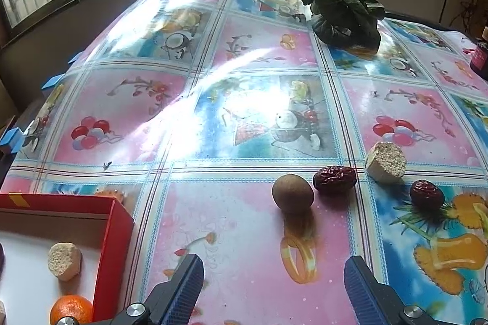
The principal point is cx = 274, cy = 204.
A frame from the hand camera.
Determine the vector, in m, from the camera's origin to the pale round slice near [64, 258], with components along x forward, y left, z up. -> (0.128, 0.139, -0.040)
